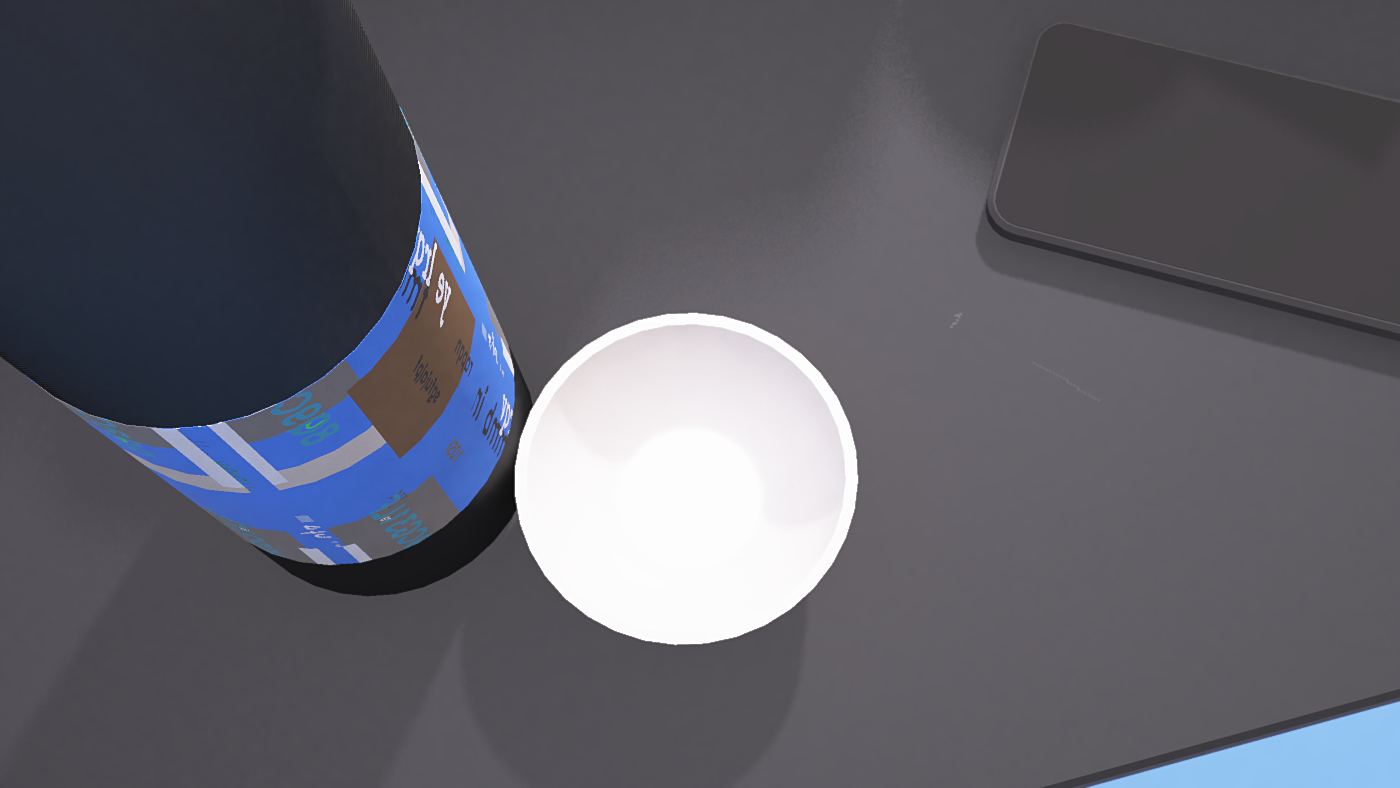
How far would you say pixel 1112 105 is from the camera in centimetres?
47.7

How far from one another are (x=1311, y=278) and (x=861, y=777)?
18.6 cm

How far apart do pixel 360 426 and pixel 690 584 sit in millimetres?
135

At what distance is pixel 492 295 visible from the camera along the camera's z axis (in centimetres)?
47.6

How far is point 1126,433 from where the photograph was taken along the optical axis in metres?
0.454

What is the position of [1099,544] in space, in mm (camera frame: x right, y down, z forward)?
(108, 41, 445)

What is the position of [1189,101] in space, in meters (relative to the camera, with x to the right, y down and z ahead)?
(0.142, -0.085, 0.476)

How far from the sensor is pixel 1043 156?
1.551 feet

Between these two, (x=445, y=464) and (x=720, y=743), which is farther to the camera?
(x=720, y=743)

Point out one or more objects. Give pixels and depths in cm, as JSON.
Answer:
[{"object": "bowl", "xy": [686, 478], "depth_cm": 45.2}]

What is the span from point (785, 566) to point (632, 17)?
0.591 ft

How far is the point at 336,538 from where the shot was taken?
0.388 meters

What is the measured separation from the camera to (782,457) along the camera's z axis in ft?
1.477

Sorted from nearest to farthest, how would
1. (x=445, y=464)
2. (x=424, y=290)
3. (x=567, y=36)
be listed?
(x=424, y=290), (x=445, y=464), (x=567, y=36)

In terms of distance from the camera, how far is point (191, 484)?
0.346 meters

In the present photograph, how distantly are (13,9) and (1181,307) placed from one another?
342mm

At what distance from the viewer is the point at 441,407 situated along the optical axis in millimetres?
361

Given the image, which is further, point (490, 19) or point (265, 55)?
point (490, 19)
